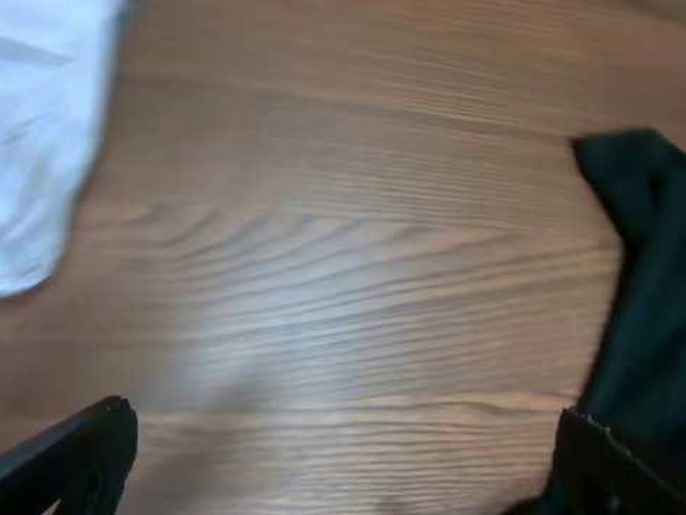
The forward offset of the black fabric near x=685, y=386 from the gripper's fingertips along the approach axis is 8.5 inches.
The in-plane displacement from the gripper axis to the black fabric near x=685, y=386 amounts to 10.6 inches to the right and 7.1 inches down.
